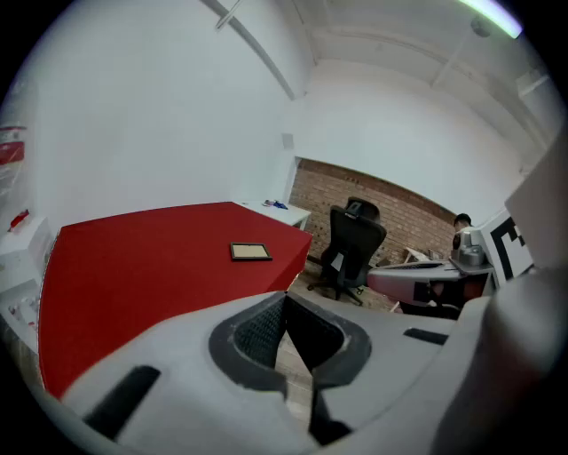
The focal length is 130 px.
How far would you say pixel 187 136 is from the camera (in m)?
0.62

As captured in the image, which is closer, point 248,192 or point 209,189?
point 209,189

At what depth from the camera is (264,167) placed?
1.44 m

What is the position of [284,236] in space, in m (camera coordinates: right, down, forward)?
(0.002, 0.056, 0.771)

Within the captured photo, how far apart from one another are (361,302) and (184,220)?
6.385 ft

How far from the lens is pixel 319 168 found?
1.80m

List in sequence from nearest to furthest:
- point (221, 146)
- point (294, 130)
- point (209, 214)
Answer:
point (209, 214), point (221, 146), point (294, 130)

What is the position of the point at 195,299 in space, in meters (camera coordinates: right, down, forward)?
(-0.217, 0.177, 0.272)

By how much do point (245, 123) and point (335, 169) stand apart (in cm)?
129.4

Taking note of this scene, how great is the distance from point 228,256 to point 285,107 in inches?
70.33

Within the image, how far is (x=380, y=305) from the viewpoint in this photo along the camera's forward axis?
1.43 metres

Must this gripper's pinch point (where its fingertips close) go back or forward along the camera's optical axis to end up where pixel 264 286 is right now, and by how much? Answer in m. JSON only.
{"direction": "forward", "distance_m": 0.272}

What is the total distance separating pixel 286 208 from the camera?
1.50 meters

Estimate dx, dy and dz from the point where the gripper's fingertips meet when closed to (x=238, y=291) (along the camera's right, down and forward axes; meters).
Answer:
(-0.133, 0.124, 0.226)

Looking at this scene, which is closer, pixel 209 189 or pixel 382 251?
pixel 209 189

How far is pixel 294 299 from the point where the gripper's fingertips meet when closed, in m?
0.01

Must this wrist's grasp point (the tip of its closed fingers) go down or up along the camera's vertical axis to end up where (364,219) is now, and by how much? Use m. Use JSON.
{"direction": "up", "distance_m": 0.111}

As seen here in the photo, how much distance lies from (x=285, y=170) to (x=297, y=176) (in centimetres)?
27.3

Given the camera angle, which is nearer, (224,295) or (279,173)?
(224,295)

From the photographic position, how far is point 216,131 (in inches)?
30.38

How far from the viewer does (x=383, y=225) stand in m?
1.60

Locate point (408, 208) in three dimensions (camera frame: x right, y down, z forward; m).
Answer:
(1.687, -0.255, 1.423)

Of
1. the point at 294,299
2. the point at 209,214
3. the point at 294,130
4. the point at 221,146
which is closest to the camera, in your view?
the point at 294,299

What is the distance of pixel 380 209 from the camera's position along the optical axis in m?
1.59

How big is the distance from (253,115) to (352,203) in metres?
1.17

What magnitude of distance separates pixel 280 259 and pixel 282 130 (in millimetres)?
1631

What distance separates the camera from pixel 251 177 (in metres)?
1.32
